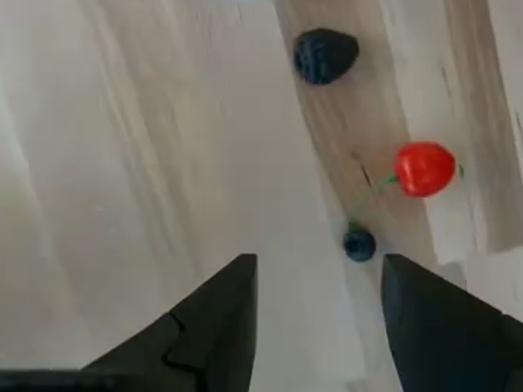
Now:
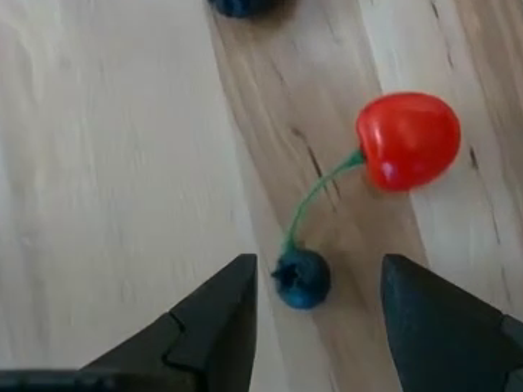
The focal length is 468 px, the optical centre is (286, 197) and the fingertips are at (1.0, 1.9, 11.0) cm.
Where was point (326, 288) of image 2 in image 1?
[373, 250]
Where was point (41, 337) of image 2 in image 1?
[196, 276]
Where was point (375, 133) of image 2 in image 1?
[405, 167]
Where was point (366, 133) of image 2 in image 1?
[400, 166]
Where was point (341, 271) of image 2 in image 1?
[381, 240]
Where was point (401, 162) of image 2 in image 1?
[420, 185]
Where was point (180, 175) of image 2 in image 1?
[280, 183]
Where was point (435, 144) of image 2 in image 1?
[440, 175]
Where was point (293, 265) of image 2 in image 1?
[352, 237]
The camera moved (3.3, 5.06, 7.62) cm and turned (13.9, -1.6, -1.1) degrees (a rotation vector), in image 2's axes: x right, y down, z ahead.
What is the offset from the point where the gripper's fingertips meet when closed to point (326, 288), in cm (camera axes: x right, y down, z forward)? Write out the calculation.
Same point in image 1: (373, 250)
Lens distortion: small
Corrected for the turn = (373, 250) rotated by (-13.9, 1.6, 1.1) degrees = (390, 373)
Disparity in y = 373 - 288 = 85 px
Pixels from centre = 373 - 197 = 176 px
Depth = (focal length * move down - pixels from centre * move ahead) / disparity = (468 * 5.06 - 176 * 7.62) / 85 = (2368.08 - 1341.12) / 85 = 1026.96 / 85 = 12.1 cm
Right of the camera = (x - centre x) * depth / focal length = (326 - 286) * 12.1 / 468 = 1.0 cm
Down from the camera = (y - centre y) * depth / focal length = (288 - 197) * 12.1 / 468 = 2.4 cm
Offset = (right, down, depth) - fingertips = (1.0, 2.4, 12.1) - (1.0, 1.9, 11.0) = (0.0, 0.5, 1.1) cm
Is that point where the fingertips would close? maybe
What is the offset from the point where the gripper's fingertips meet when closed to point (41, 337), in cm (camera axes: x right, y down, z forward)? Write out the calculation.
Same point in image 1: (196, 276)
Lens distortion: small
Corrected for the turn = (196, 276) rotated by (-13.9, 1.6, 1.1) degrees = (201, 398)
Disparity in x = 201 - 41 = 160 px
Pixels from centre = 201 - 286 = -85 px
Depth = (focal length * move right - pixels from centre * move ahead) / disparity = (468 * 3.3 - (-85) * 7.62) / 160 = (1544.4 - (-647.7)) / 160 = 2192.1 / 160 = 13.7 cm
Right of the camera = (x - centre x) * depth / focal length = (41 - 286) * 13.7 / 468 = -7.2 cm
Down from the camera = (y - centre y) * depth / focal length = (337 - 197) * 13.7 / 468 = 4.1 cm
Offset = (right, down, depth) - fingertips = (-7.2, 4.1, 13.7) - (1.0, 1.9, 11.0) = (-8.2, 2.2, 2.7) cm
Is that point where the fingertips would close? no
